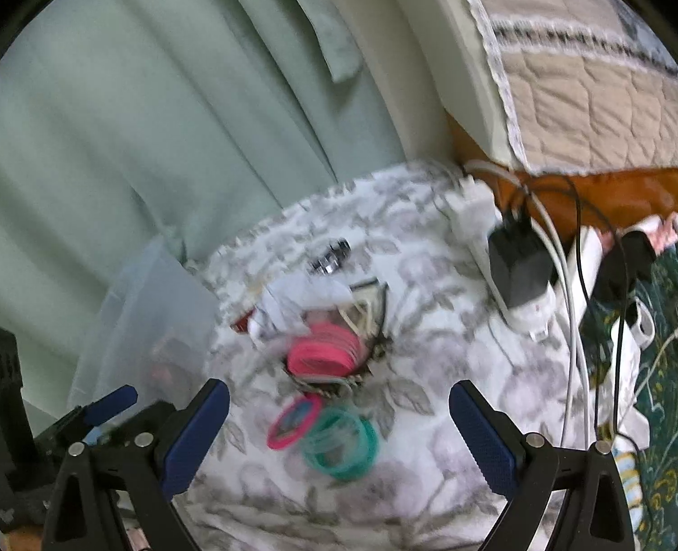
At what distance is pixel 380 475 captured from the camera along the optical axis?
18.6 cm

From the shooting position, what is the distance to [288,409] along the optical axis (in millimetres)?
266

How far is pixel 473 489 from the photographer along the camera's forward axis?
145mm

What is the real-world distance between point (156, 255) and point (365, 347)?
319 millimetres

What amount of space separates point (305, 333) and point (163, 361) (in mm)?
230

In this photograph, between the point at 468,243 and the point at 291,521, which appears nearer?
the point at 291,521

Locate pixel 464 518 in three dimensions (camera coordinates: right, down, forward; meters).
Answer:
(0.097, 0.180, 0.130)

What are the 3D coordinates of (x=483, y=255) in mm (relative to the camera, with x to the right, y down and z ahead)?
(144, -23, 248)

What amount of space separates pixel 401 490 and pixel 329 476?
0.228ft

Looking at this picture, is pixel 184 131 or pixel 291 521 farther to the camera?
pixel 184 131

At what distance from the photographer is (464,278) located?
271 mm

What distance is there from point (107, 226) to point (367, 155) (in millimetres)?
544

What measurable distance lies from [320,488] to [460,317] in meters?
0.212

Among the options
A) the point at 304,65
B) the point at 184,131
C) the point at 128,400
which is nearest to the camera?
the point at 128,400

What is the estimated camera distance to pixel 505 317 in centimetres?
22.0

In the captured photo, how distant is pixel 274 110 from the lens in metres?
0.348

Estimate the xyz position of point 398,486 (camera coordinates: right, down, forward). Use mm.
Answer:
(50, 171, 174)

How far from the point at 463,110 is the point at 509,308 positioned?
222 millimetres

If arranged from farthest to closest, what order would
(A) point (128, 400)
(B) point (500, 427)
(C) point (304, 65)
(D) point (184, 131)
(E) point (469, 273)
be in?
(D) point (184, 131), (C) point (304, 65), (E) point (469, 273), (A) point (128, 400), (B) point (500, 427)

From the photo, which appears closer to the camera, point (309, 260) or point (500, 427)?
point (500, 427)

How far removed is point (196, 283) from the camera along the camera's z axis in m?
0.421

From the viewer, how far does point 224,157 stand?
1.424ft

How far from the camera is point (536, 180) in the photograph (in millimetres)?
226
